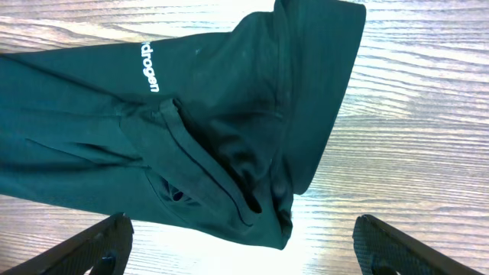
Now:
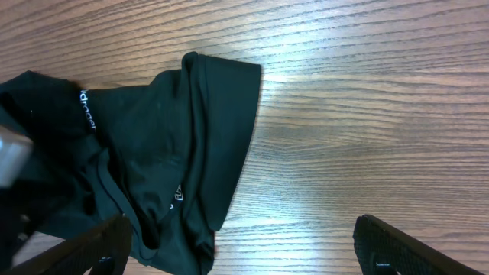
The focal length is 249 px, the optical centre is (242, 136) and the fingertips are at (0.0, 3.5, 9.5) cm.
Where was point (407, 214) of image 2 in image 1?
[407, 187]
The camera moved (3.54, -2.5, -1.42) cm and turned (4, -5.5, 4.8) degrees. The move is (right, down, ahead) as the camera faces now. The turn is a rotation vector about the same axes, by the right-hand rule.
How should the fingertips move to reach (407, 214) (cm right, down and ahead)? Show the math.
Same point in image 1: (407, 187)
Lens distortion: small
Corrected for the turn = (407, 187) rotated by (-4, 5.5, -4.8) degrees = (452, 193)
Parallax in x = 452 - 407 = 45 px
Pixels from centre = 452 - 242 = 210 px
Depth = (focal length * move right - pixels from centre * move ahead) / parallax = (249 * 3.54 - 210 * (-1.42)) / 45 = (881.46 - (-298.2)) / 45 = 1179.66 / 45 = 26.2 cm
Right of the camera ≈ 17.6 cm
Down from the camera ≈ 8.3 cm
Offset = (right, down, depth) - fingertips = (17.6, 8.3, 26.2) - (0.0, 3.5, 9.5) = (17.6, 4.8, 16.7) cm
Would closing now pinch that exact spot? no
